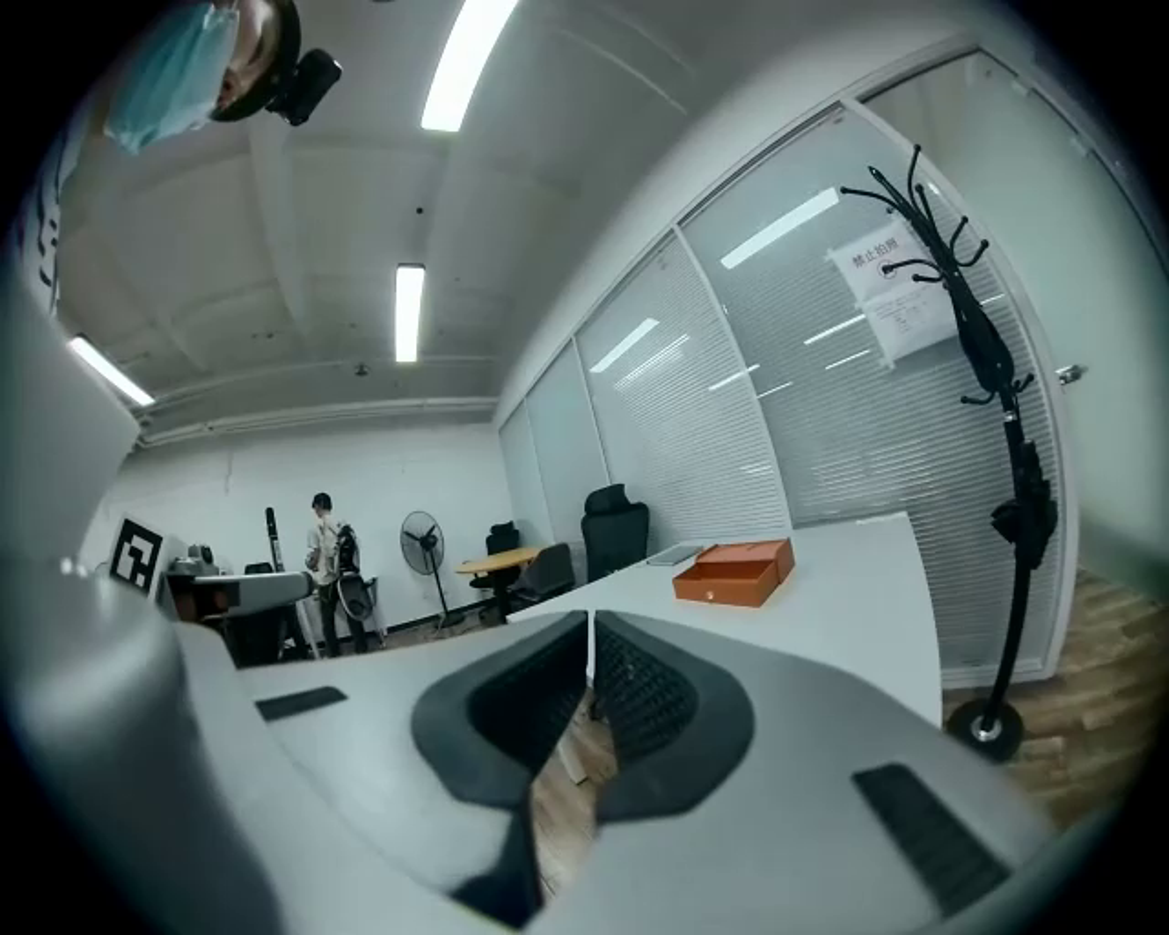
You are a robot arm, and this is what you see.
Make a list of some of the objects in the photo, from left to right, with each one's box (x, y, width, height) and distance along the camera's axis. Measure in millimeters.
1. black standing fan: [400, 511, 62, 117], 3156 mm
2. wooden table: [457, 546, 85, 77], 2663 mm
3. black office chair: [469, 520, 52, 72], 3631 mm
4. black office chair: [510, 542, 65, 66], 2152 mm
5. black office chair: [581, 484, 69, 99], 1702 mm
6. gray tablet: [647, 544, 58, 22], 1149 mm
7. orange box: [672, 539, 123, 69], 678 mm

